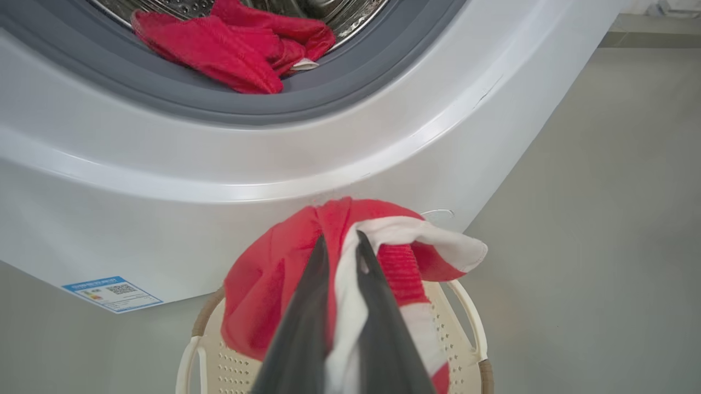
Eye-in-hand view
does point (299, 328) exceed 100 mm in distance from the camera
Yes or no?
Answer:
No.
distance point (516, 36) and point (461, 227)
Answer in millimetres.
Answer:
About 347 mm.
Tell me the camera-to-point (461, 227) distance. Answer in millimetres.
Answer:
About 499 mm.
